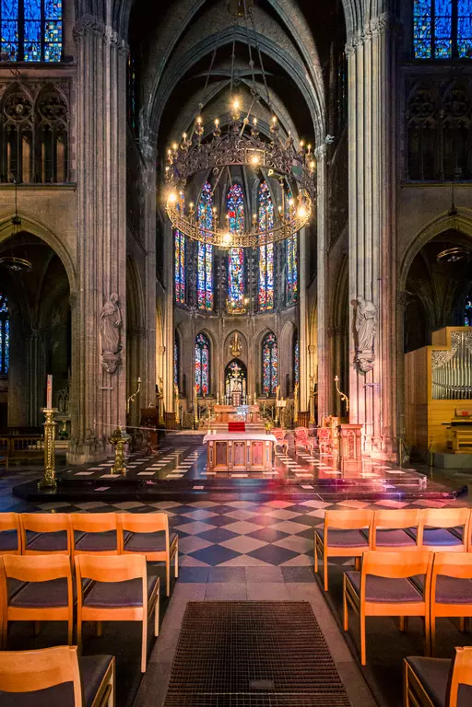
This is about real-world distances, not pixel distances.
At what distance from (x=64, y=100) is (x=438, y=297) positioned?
17327 mm

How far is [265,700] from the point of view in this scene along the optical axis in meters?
2.99

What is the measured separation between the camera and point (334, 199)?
21797mm

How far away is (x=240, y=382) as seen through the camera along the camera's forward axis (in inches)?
1420

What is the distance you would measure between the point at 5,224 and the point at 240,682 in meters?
15.7

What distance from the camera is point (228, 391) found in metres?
36.3

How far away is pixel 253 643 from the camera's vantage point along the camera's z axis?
3.68 metres

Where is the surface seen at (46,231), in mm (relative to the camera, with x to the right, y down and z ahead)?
(-6083, -3922, 15273)

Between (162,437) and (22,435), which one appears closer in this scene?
(22,435)

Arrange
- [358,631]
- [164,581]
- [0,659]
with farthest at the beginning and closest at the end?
1. [164,581]
2. [358,631]
3. [0,659]

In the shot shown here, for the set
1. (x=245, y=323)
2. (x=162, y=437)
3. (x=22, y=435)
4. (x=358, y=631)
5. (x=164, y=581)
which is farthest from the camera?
(x=245, y=323)

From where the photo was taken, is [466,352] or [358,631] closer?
[358,631]

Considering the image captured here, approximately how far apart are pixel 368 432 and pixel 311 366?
13092 mm

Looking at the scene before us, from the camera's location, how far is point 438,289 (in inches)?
867

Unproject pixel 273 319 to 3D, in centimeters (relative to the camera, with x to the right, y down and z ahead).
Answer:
(280, -252, 3569)

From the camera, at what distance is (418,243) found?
51.2ft

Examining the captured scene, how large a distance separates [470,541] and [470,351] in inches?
455

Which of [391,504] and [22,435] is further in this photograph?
[22,435]

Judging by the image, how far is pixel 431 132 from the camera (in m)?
16.1

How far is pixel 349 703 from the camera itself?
9.74 ft

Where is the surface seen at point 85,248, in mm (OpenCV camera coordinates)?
(-4704, -3294, 14844)

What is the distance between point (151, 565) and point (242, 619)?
177 centimetres

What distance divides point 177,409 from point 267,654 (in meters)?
27.9
